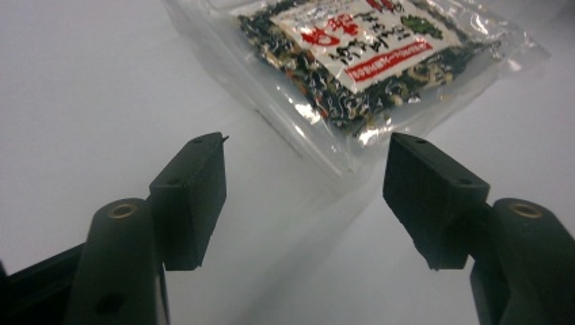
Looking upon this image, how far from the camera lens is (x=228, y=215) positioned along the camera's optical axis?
15.2 centimetres

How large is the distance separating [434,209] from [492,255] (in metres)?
0.019

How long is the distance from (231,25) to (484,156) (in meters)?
0.217

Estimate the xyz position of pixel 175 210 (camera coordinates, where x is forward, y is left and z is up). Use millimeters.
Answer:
(74, 28, -12)

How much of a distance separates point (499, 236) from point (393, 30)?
0.650ft

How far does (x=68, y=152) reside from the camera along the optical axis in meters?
0.166

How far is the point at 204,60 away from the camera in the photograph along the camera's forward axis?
0.723 ft

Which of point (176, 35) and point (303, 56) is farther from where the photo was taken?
point (176, 35)

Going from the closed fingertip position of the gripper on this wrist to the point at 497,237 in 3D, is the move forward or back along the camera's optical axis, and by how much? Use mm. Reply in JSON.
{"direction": "back", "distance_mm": 48}

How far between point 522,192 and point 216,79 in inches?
8.32

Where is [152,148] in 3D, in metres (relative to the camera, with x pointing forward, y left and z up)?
(0.172, 0.079, 0.008)

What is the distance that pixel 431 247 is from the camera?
3.28 inches

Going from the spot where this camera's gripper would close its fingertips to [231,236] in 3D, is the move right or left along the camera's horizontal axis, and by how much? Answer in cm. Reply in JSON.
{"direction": "left", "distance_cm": 3.8}

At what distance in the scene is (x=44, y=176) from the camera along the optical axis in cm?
15.6

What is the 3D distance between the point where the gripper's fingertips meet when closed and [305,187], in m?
0.054

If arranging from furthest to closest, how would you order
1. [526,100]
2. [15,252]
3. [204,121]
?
[526,100] → [204,121] → [15,252]

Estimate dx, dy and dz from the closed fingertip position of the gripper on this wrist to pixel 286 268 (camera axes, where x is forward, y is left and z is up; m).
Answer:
(0.027, 0.010, -0.044)

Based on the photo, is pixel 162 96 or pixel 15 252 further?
pixel 162 96

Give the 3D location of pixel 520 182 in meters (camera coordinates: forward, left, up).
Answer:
(0.181, -0.146, -0.013)

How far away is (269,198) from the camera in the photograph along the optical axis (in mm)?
160

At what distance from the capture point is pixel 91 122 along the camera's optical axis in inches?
7.05

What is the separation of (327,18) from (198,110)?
12.3 centimetres

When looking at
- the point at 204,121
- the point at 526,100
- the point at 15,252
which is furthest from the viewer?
the point at 526,100

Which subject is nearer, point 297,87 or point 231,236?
point 231,236

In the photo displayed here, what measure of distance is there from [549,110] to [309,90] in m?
0.188

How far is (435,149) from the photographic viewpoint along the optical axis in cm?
9.4

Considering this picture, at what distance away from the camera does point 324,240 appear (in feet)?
0.490
